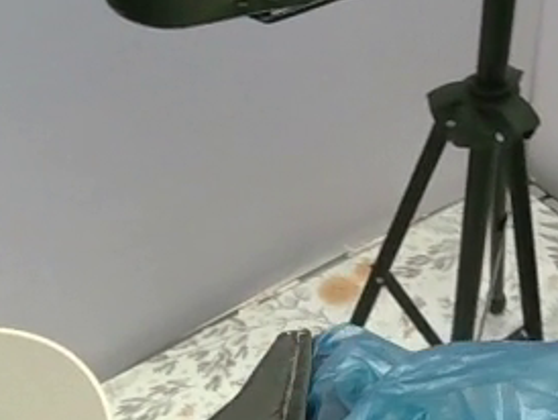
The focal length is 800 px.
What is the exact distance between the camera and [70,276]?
2.224 feet

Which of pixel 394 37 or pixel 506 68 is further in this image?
pixel 394 37

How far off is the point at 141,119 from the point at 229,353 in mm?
238

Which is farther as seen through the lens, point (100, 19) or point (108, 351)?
point (108, 351)

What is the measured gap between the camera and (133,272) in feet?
2.33

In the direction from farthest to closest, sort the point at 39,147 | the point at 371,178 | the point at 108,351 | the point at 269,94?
the point at 371,178
the point at 108,351
the point at 269,94
the point at 39,147

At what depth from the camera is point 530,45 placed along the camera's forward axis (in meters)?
0.83

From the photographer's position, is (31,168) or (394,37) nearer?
(31,168)

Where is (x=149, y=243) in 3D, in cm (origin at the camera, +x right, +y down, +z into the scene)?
(-11.3, 3.0, 70.7)

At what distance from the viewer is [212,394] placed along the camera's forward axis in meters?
0.71

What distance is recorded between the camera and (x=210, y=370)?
73.1 cm

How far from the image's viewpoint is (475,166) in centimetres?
50.9

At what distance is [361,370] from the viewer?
0.401 ft

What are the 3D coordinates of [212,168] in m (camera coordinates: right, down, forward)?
(-0.057, -0.035, 0.703)

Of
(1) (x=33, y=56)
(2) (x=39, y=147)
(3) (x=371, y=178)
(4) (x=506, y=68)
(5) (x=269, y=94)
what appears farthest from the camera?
(3) (x=371, y=178)

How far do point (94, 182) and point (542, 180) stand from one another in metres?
0.52

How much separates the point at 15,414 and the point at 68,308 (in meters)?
0.21

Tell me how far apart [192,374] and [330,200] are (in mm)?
219

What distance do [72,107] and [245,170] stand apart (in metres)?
0.18

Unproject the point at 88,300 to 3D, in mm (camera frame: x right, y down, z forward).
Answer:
(-165, 80, 702)

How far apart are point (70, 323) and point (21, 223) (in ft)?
0.39

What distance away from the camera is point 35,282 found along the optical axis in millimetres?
662

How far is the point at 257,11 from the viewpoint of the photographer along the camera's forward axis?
335 millimetres
